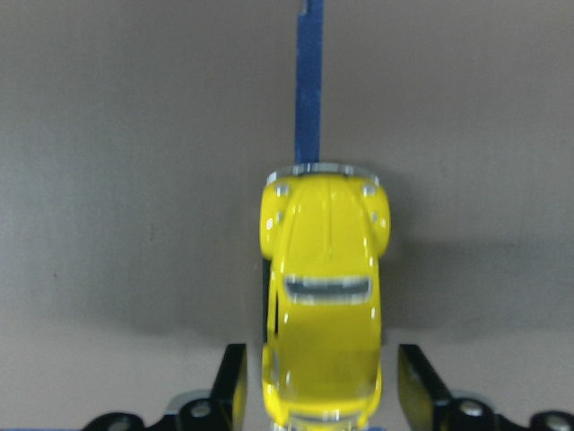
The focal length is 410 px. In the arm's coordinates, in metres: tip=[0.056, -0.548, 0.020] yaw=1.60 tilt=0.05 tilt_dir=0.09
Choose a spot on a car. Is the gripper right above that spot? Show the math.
Car: at (324, 306)
Going straight down, the gripper lands at: (321, 366)
Error right in the image ~ -0.001 m
Error up in the image ~ 0.032 m
Image right, in the arm's axes = (cos(yaw), sin(yaw)) = (cos(1.60), sin(1.60)) = (-0.029, 1.000)
Image up, in the arm's axes = (-sin(yaw), cos(yaw)) = (-1.000, -0.029)
Move = error right * image right + error up * image up = -0.001 * (-0.029, 1.000) + 0.032 * (-1.000, -0.029) = (-0.032, -0.002) m
Goal = tip + move = (0.056, -0.548) + (-0.032, -0.002) = (0.024, -0.550) m
Distance to move = sqrt((-0.032)**2 + (-0.002)**2) = 0.032 m
Lined up (within 0.02 m)? 0.032 >= 0.02, so no
